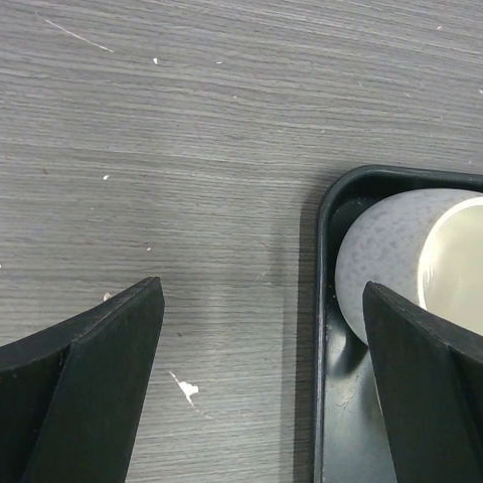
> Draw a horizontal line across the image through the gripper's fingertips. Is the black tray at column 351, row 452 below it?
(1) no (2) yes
(2)
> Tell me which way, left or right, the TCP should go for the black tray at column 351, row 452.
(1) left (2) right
(2)
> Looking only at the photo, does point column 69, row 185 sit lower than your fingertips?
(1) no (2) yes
(1)
